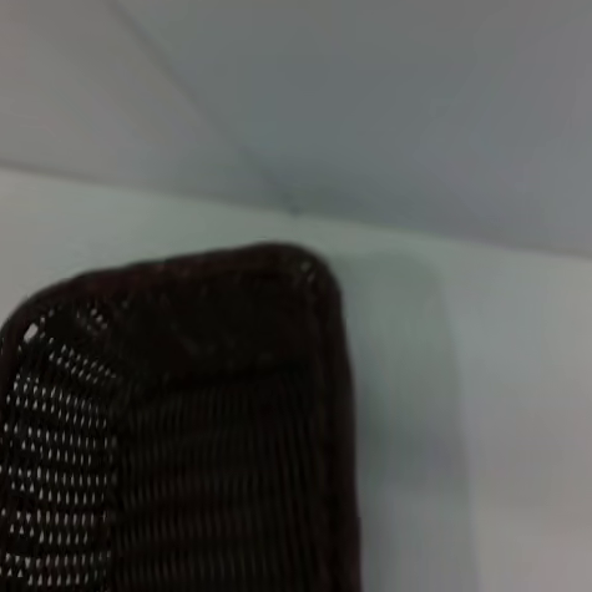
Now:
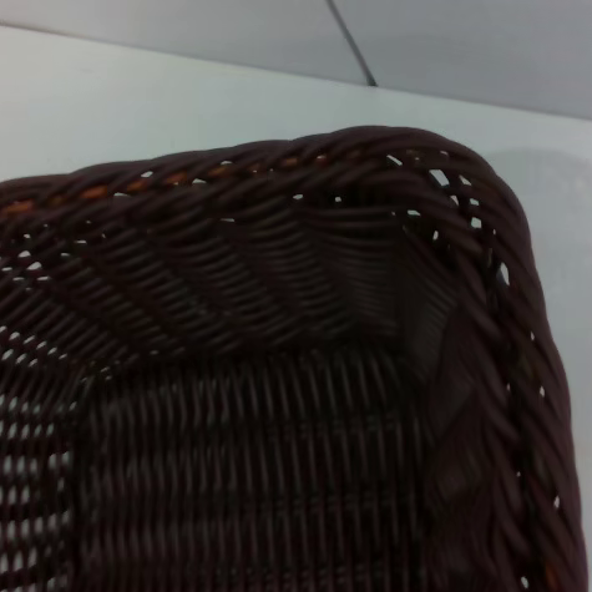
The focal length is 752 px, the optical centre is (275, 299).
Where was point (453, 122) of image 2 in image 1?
[343, 232]
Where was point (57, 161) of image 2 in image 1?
[103, 261]
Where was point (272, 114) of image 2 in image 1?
[238, 228]
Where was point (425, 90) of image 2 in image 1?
[327, 213]
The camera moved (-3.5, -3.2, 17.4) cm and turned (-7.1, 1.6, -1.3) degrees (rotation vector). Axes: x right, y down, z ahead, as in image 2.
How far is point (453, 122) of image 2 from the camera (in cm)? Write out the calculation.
Same point in image 1: (343, 232)
Lens distortion: small
Without the rotation = (343, 232) rotated by (7.1, -1.6, 1.3) degrees = (326, 138)
Disparity in x = 326 - 453 = -127 px
Pixels from centre = 326 - 275 = 51 px
Depth = (focal length × move right - pixels from centre × move ahead) / disparity = (752 × (-3.5) - 51 × 17.4) / (-127) = (-2632 - 887.4) / (-127) = -3519.4 / (-127) = 27.7 cm
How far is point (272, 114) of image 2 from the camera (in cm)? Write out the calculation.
Same point in image 1: (238, 228)
Lens distortion: small
Without the rotation = (238, 228) rotated by (7.1, -1.6, 1.3) degrees = (219, 131)
Disparity in x = 219 - 272 = -53 px
Pixels from centre = 219 - 275 = -56 px
Depth = (focal length × move right - pixels from centre × move ahead) / disparity = (752 × (-3.5) - (-56) × 17.4) / (-53) = (-2632 - (-974.4)) / (-53) = -1657.6 / (-53) = 31.3 cm
